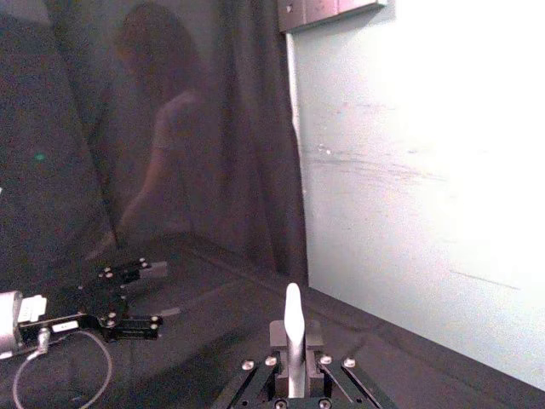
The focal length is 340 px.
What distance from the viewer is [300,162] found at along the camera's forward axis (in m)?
0.925

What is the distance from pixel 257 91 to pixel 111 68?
333 mm

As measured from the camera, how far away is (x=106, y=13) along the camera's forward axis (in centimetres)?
67.9

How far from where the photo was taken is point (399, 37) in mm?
649

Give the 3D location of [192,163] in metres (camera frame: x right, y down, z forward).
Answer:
(-0.203, -0.106, 0.850)

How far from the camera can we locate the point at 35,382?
0.416 m

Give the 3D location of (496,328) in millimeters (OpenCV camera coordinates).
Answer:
(444, 245, 658)

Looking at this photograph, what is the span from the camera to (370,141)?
75.5 centimetres

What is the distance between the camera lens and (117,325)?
34.1 cm

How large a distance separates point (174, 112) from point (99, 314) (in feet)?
1.854

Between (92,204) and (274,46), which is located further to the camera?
(274,46)

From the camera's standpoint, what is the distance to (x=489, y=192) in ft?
1.989

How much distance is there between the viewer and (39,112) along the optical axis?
65.6cm

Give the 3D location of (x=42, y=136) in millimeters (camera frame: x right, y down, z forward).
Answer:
(-462, -137, 668)

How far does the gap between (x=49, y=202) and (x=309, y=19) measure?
691mm

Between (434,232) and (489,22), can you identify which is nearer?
(489,22)

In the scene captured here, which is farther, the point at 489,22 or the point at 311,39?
the point at 311,39

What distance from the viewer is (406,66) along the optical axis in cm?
65.4

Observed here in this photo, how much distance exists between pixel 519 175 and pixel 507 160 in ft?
0.101

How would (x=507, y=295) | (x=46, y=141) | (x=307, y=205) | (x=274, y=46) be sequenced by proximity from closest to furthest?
(x=507, y=295)
(x=46, y=141)
(x=274, y=46)
(x=307, y=205)

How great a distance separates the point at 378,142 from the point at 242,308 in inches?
18.22

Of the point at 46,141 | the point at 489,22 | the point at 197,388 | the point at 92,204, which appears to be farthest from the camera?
the point at 92,204

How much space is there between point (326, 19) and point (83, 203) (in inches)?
26.42
